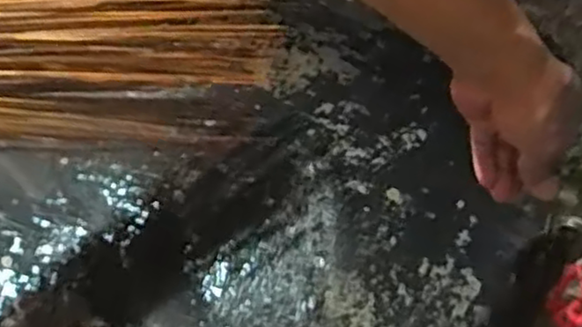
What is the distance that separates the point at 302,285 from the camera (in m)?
0.610

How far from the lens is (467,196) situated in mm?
650

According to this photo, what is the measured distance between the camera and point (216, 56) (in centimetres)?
69.9

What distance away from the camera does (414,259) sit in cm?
62.3

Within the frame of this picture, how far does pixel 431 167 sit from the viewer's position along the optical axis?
664 millimetres

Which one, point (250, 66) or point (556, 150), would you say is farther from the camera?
point (250, 66)

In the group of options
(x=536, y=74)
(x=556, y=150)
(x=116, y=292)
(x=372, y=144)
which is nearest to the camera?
(x=536, y=74)

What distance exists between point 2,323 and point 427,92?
447 mm

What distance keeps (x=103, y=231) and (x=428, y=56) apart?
36.6cm

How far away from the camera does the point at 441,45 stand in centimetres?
40.9

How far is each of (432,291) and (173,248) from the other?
0.230 metres

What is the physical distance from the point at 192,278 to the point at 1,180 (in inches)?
8.00

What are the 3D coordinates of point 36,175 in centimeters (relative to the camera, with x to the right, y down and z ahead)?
(-23.5, 1.1, 65.0)

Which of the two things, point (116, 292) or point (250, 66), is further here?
point (250, 66)

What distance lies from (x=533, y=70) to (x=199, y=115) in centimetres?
34.8

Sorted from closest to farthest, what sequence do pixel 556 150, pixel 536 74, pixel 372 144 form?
pixel 536 74, pixel 556 150, pixel 372 144

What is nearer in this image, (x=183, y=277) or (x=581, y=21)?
(x=183, y=277)

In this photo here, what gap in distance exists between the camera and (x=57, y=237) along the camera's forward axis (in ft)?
2.055

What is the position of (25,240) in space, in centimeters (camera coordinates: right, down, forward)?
(-23.5, 6.8, 62.3)

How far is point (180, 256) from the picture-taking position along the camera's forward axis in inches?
24.32

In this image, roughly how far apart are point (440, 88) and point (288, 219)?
211 millimetres

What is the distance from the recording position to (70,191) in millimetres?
644

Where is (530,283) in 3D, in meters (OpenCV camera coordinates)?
(0.210, 0.105, 0.614)
